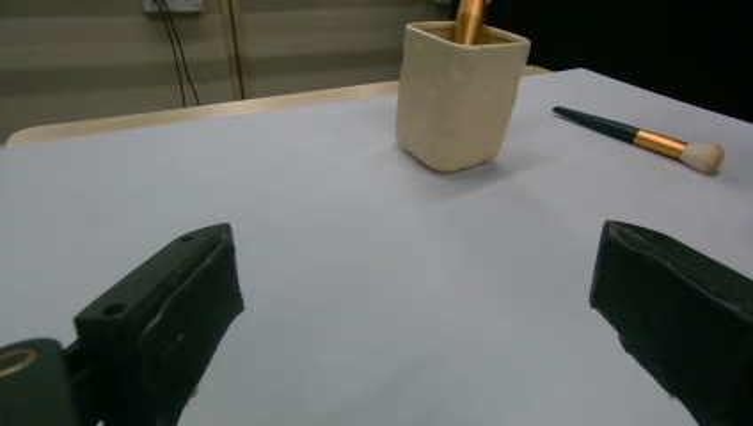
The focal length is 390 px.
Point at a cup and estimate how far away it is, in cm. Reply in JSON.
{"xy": [459, 77], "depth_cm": 28.2}
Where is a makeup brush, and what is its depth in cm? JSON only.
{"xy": [702, 155], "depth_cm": 37.2}
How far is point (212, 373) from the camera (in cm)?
17.7
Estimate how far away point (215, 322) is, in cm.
8.1
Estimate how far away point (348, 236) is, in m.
0.263
